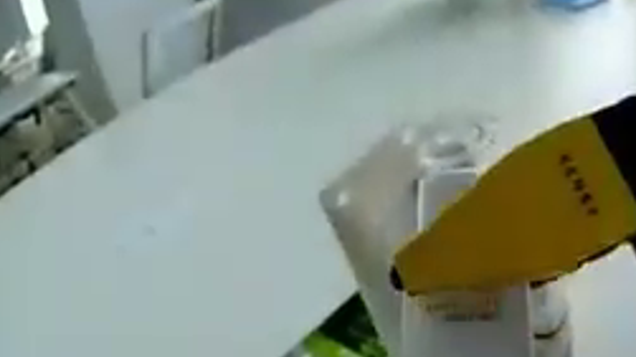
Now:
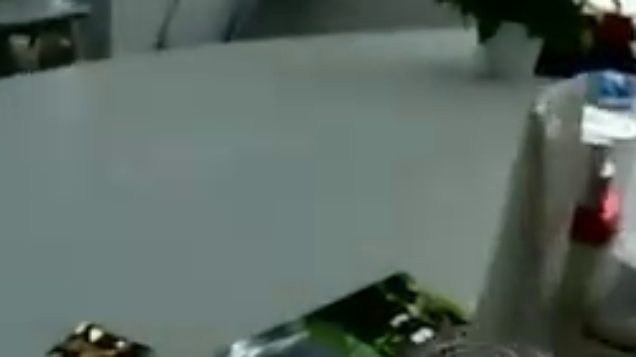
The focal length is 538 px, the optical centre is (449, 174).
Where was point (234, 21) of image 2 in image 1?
[210, 39]
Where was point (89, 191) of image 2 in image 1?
[112, 274]
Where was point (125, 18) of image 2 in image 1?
[114, 70]
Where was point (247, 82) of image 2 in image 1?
[230, 104]
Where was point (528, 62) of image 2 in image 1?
out of view
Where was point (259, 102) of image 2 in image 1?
[244, 123]
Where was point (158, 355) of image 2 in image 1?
out of view
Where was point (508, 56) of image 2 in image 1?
out of view
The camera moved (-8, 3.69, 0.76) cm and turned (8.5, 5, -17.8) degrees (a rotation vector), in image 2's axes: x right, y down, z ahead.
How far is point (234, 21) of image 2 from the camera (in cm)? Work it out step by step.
Match in image 1: (210, 39)
Lens distortion: too large to triangulate
Depth ~ 137.8 cm
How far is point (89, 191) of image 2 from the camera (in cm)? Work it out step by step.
Match in image 1: (112, 274)
Lens distortion: too large to triangulate
Depth ~ 42.5 cm
